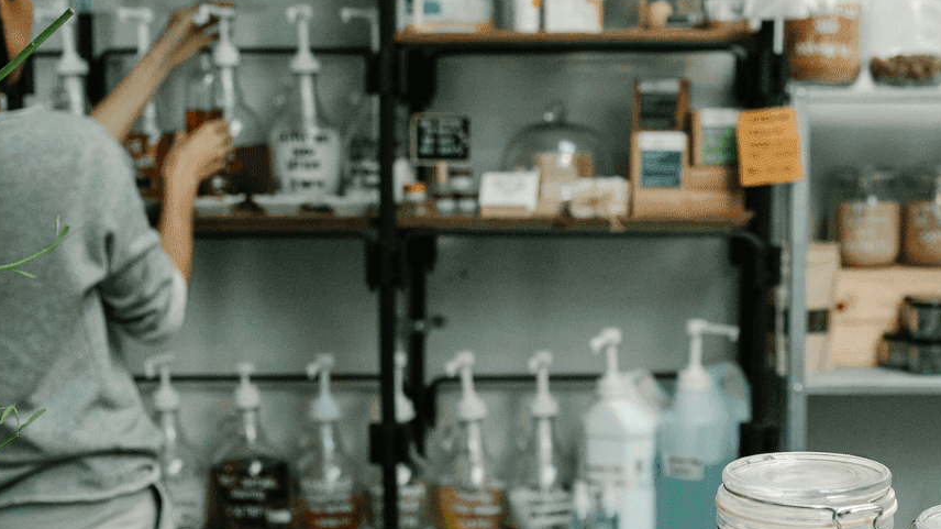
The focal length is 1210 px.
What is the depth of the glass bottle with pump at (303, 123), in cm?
241.2
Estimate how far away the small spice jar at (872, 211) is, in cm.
240.6
